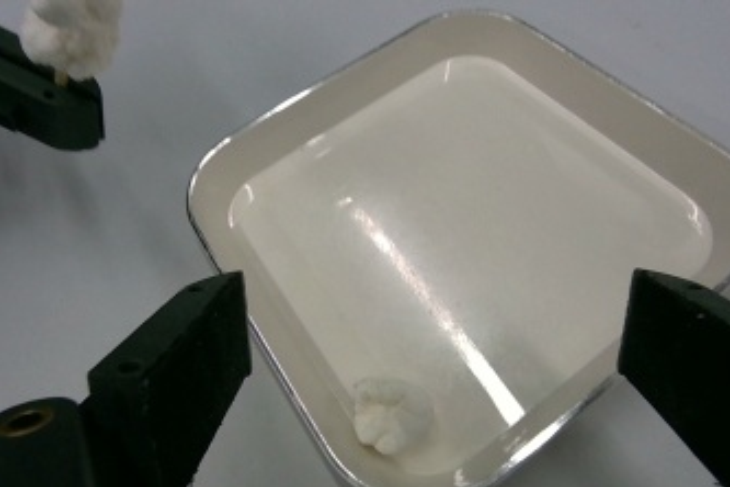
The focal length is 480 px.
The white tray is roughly 15.2 centimeters across.
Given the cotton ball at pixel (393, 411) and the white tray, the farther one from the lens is the white tray.
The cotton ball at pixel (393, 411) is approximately 2.1 centimeters in width.
